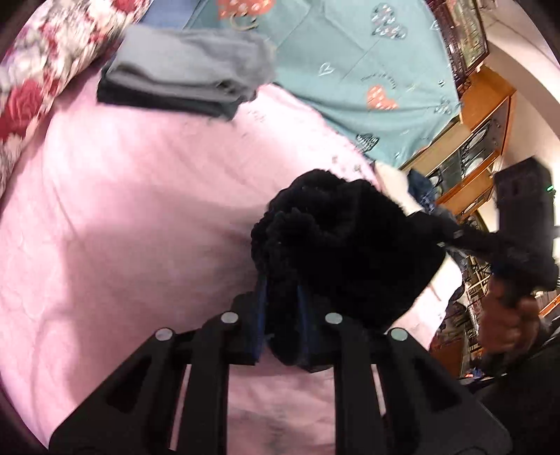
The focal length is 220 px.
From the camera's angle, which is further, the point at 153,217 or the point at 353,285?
the point at 153,217

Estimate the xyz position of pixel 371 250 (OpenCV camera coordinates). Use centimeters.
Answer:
(5.5, 1.6, 12.0)

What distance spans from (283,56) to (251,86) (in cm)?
33.8

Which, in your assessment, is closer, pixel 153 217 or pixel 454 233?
pixel 454 233

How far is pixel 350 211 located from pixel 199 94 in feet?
0.862

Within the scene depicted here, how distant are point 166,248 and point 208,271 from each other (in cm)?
4.6

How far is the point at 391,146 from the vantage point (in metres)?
0.926

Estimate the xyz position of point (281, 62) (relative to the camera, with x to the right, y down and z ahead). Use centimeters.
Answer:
(0.6, -45.8, 48.9)

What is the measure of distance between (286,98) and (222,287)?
53.6 centimetres

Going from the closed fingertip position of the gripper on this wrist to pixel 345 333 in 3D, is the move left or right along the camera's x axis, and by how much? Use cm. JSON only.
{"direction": "right", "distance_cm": 2.4}

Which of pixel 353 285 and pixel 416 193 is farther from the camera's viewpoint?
pixel 416 193

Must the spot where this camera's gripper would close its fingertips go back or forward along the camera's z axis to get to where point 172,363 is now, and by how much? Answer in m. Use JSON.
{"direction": "back", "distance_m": 0.073}

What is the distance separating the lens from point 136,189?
0.601 ft

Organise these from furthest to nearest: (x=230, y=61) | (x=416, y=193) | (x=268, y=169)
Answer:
(x=416, y=193) → (x=268, y=169) → (x=230, y=61)

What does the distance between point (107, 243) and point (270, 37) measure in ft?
1.942

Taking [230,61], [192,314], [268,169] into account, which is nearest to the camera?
[192,314]

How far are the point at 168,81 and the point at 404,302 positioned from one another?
0.329m

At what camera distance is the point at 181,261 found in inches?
7.11

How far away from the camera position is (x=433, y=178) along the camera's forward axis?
1436 mm

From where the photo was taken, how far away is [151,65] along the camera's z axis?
17.6 centimetres

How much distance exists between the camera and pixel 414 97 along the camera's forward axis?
66.8 centimetres

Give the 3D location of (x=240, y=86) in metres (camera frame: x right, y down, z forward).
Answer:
(-0.057, -0.199, 0.265)

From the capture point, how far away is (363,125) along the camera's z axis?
755mm

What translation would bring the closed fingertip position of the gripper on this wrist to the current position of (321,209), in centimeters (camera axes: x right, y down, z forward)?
(2.6, -4.4, 0.2)

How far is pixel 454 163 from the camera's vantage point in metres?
1.536

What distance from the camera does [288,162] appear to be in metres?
0.415

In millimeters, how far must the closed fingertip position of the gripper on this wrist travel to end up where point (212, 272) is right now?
92
